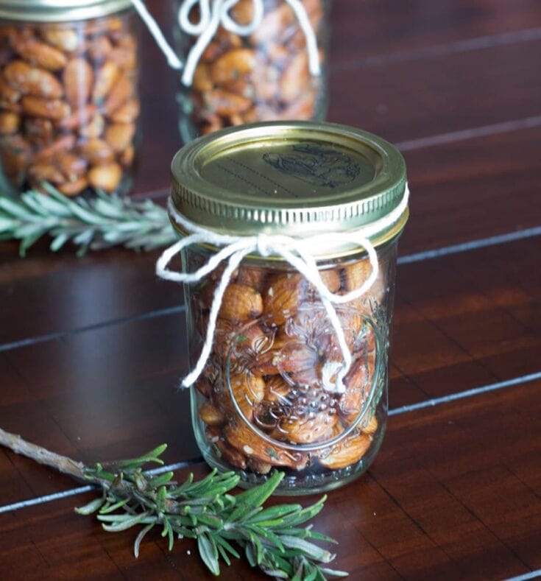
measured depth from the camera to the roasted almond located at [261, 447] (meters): 0.541
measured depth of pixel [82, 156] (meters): 0.716
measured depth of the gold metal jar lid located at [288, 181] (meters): 0.535
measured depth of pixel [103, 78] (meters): 0.708
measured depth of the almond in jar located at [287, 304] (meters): 0.524
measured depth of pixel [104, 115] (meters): 0.717
